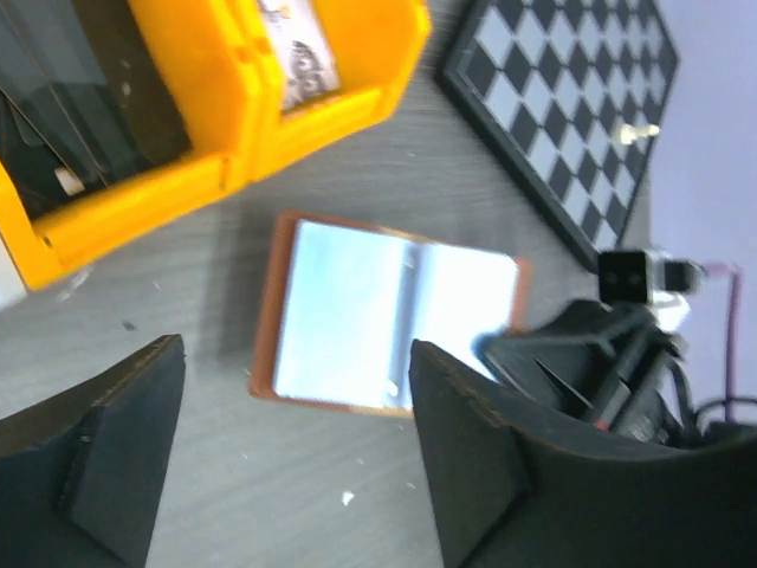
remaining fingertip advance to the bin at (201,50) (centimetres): 14.9
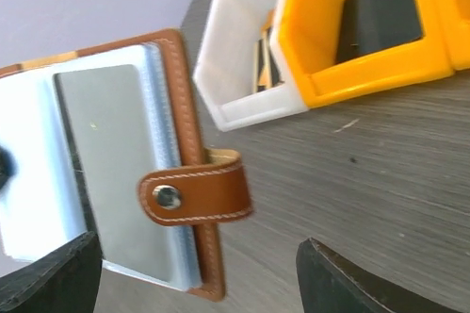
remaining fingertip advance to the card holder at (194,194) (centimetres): 0.8
